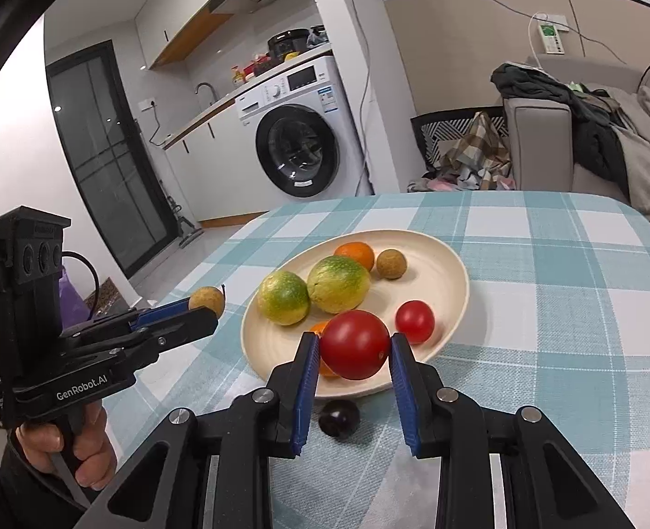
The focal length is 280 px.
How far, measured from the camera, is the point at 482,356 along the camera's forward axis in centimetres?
16.3

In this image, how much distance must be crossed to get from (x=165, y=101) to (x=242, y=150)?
4.003 feet

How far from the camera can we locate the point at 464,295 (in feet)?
0.60

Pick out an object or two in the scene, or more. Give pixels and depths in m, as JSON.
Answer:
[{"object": "sink tap", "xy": [213, 91], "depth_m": 1.930}, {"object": "glossy red tomato", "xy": [355, 344], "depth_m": 0.108}]

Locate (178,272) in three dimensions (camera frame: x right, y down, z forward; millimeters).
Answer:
(-1031, 50, 1791)

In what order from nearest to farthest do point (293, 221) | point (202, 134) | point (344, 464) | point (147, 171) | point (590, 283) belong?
point (344, 464) → point (590, 283) → point (293, 221) → point (202, 134) → point (147, 171)

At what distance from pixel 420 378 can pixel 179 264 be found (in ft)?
7.04

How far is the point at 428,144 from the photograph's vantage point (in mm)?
1400

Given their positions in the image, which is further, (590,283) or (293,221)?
(293,221)

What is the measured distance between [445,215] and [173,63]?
2.78 meters

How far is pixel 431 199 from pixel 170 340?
1.218ft

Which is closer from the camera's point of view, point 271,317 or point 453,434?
point 453,434

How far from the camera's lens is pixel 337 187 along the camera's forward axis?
1.28 meters

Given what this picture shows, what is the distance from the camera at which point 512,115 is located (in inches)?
23.16

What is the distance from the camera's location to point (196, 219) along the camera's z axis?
2355mm

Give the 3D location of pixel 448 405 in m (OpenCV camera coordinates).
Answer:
(0.035, 0.041, 0.068)

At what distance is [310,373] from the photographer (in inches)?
3.73

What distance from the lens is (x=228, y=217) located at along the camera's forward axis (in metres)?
2.08
